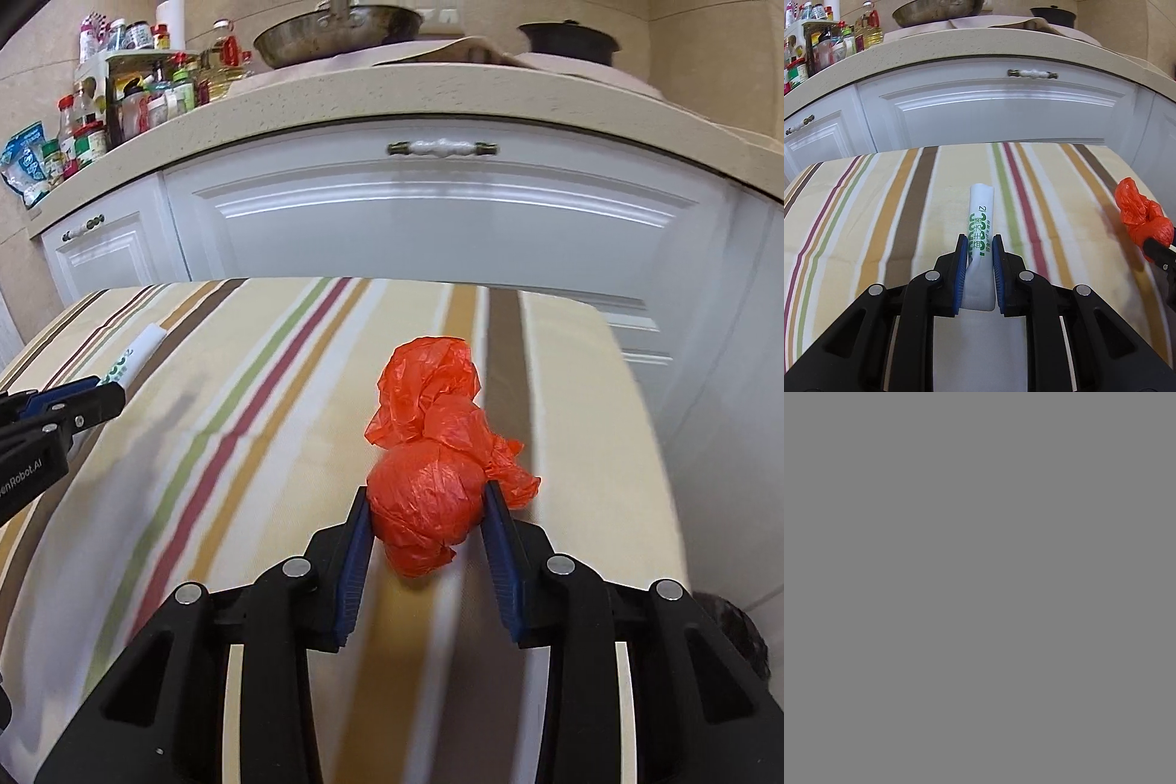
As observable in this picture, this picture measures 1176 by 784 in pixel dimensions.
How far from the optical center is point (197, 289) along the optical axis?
37.7 cm

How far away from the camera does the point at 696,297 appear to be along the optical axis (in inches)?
15.61

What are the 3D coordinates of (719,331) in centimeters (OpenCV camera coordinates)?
(47.4, -9.7, 37.8)

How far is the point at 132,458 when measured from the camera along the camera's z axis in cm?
19.2

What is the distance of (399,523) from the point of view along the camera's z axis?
0.10m

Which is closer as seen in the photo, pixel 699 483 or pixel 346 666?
pixel 346 666

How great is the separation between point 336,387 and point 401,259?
279 millimetres

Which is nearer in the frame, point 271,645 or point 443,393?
point 271,645

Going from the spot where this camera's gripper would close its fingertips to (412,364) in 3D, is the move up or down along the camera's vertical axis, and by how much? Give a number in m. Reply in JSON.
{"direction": "up", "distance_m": 0.052}

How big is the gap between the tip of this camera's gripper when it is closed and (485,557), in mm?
37

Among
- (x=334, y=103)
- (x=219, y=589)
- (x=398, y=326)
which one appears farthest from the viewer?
(x=334, y=103)

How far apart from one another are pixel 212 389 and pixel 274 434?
0.07 m

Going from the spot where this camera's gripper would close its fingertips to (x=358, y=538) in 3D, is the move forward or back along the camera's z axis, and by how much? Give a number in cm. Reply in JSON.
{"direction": "back", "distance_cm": 3.6}

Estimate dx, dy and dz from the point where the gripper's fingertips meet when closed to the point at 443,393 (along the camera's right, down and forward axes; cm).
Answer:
(0.6, -4.0, 0.8)

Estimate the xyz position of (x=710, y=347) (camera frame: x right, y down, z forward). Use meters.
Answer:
(0.477, -0.074, 0.404)

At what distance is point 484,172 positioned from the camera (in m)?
0.36

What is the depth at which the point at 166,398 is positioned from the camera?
234mm

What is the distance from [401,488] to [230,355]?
21.4cm

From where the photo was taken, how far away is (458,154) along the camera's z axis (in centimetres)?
33.0

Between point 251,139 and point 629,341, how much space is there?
59.2 cm

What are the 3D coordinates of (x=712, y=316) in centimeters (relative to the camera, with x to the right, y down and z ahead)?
(47.3, -12.1, 39.1)

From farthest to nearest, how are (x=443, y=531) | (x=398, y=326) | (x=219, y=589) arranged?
(x=398, y=326)
(x=219, y=589)
(x=443, y=531)

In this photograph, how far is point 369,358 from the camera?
0.801 ft

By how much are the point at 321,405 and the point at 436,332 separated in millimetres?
101

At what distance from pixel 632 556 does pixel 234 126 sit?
20.68 inches

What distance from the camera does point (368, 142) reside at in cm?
34.6

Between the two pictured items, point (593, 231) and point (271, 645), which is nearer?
point (271, 645)
